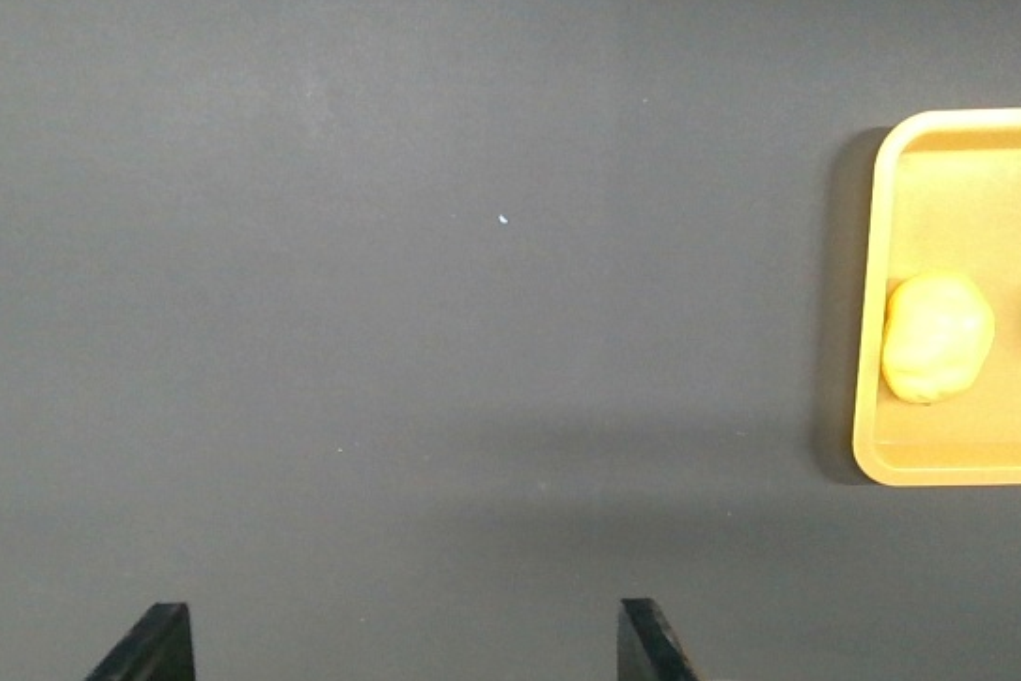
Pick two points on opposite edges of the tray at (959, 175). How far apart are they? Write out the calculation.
Actual size ≈ 26.5 cm
Opposite edges: (951, 111), (951, 484)
Apparent size = 484 − 111 = 373 px
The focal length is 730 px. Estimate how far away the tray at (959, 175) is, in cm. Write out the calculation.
Distance from the camera = focal length × actual size / apparent size = 730 × 26.5 / 373 = 51.9 cm
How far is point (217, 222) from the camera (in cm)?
53.7
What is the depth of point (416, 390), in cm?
55.8
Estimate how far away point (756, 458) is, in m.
0.561
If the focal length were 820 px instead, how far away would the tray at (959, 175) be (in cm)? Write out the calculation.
Distance from the camera = focal length × actual size / apparent size = 820 × 26.5 / 373 = 58.3 cm
